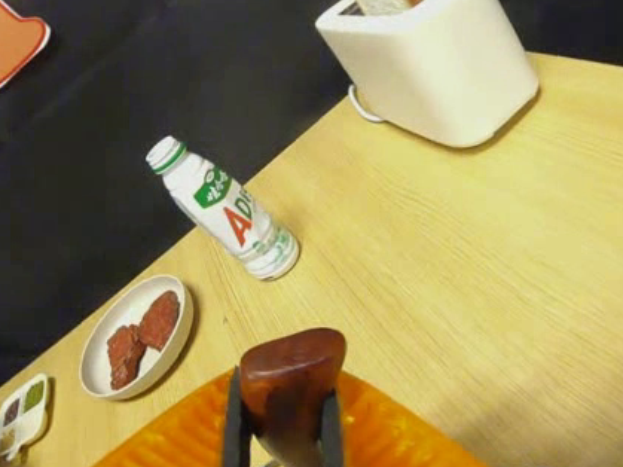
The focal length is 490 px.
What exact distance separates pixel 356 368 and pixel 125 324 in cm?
39.1

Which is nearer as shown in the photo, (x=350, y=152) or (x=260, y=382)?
(x=260, y=382)

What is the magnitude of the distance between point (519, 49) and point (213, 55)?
48.6 centimetres

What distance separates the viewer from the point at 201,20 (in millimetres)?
662

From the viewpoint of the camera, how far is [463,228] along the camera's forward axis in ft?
1.289

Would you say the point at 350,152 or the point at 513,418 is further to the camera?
the point at 350,152

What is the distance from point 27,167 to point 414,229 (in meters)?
0.621

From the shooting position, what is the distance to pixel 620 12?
0.654 metres

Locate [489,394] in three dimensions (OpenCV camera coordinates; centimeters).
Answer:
(11.2, 11.9, 27.4)

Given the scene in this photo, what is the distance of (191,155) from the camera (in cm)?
44.2

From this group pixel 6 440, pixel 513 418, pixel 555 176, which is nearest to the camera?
pixel 513 418

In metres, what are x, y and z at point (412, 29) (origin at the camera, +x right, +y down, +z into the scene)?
(0.085, -0.184, 0.349)

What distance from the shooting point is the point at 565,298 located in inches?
11.18

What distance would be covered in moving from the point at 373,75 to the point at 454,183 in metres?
0.152

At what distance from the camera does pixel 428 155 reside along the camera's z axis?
49.5 cm

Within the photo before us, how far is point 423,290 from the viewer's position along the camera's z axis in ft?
1.235

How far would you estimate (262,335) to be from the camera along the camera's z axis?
1.518 ft

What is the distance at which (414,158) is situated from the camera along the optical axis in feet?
1.669

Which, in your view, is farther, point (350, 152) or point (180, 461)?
point (350, 152)

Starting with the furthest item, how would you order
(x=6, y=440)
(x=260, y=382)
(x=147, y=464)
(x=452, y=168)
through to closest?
(x=6, y=440) > (x=452, y=168) > (x=260, y=382) > (x=147, y=464)

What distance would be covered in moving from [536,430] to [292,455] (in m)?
0.185

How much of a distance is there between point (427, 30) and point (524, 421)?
332mm

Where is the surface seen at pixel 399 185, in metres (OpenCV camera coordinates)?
(0.092, -0.056, 0.494)
